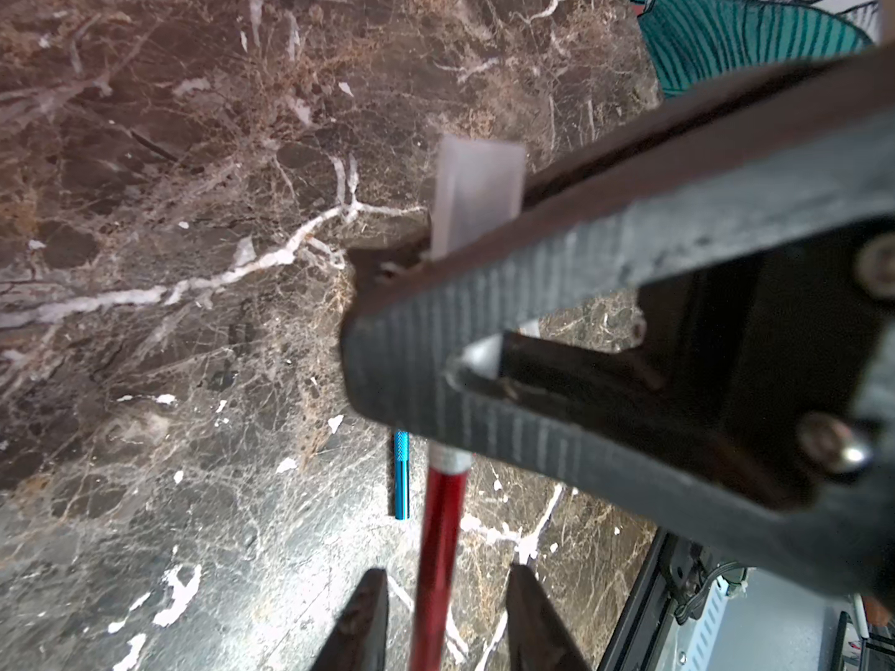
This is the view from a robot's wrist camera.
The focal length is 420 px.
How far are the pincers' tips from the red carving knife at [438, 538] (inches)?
0.9 in
